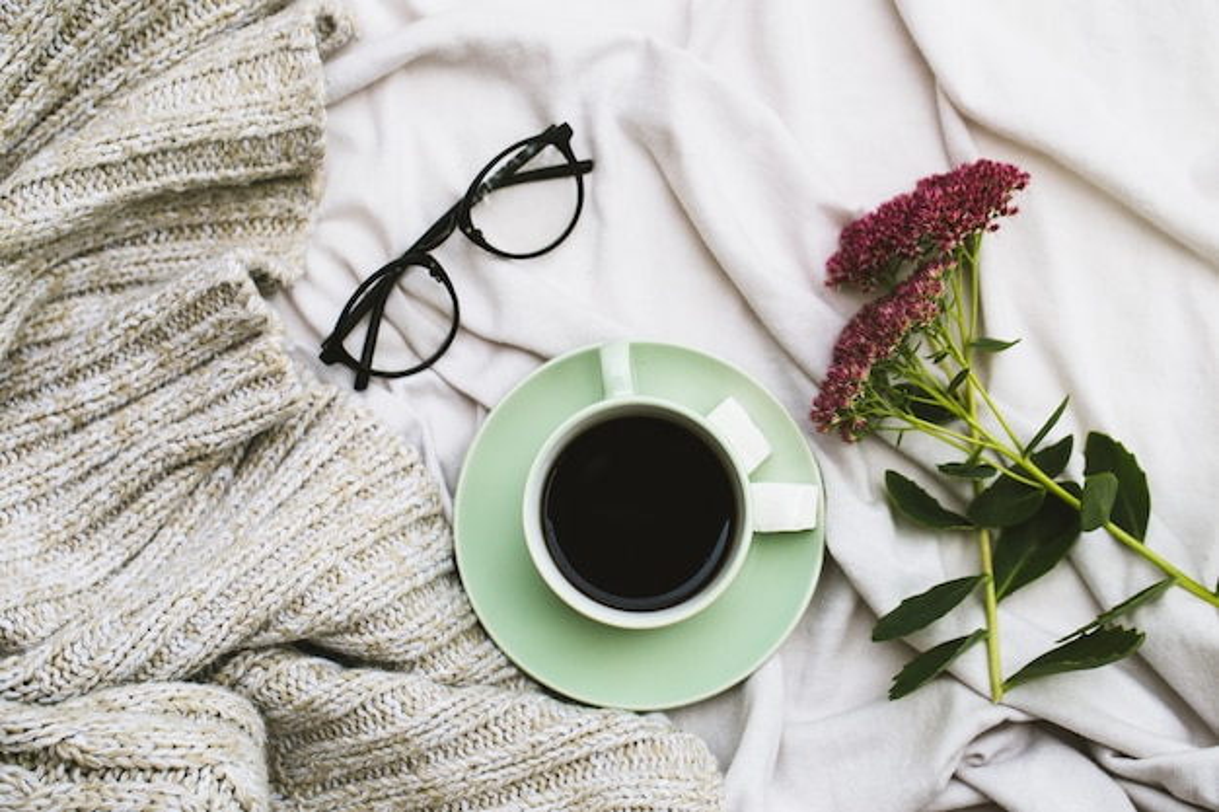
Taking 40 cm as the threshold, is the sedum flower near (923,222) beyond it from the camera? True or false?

true

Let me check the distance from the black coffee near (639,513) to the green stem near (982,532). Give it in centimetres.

14.1

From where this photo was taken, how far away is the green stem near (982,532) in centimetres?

69.3

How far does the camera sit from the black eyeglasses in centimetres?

72.6

